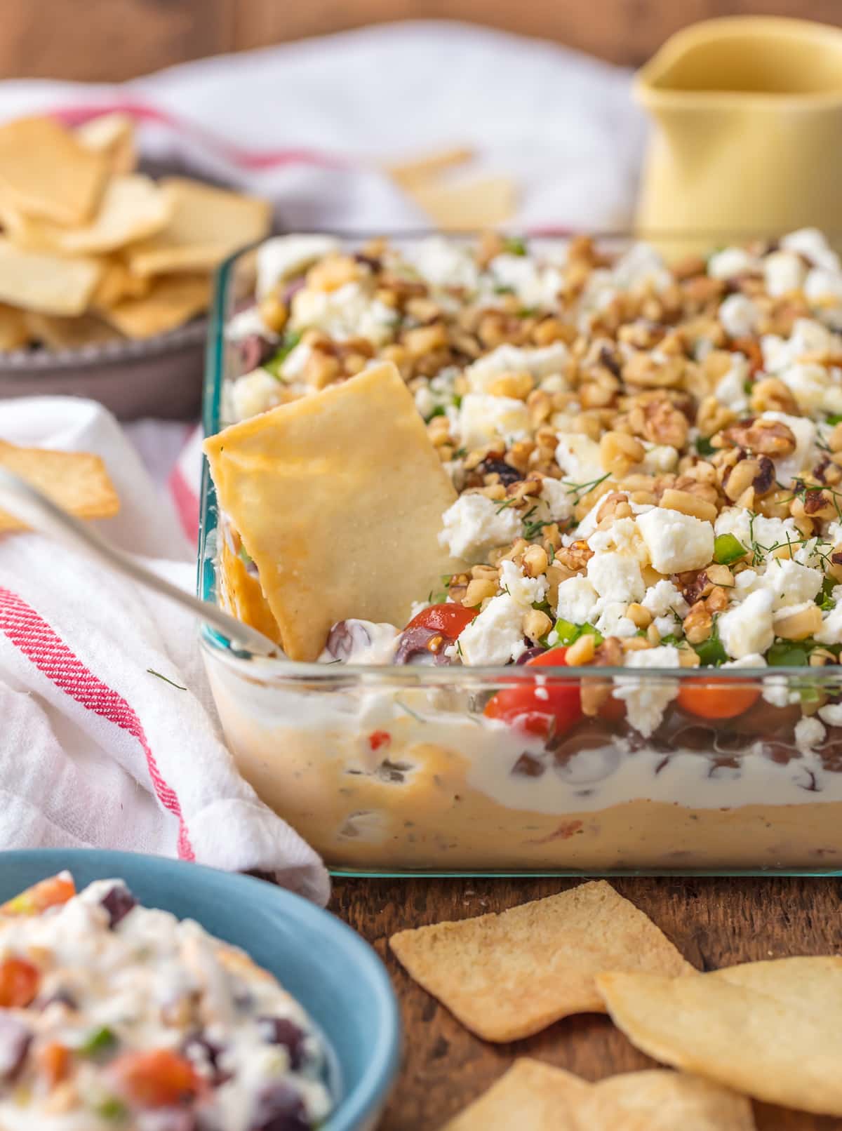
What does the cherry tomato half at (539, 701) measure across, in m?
0.019 m
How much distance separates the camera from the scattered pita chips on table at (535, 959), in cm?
45.7 cm
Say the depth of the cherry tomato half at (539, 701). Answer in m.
0.444 m
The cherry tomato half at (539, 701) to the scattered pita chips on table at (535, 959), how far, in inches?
2.3 in
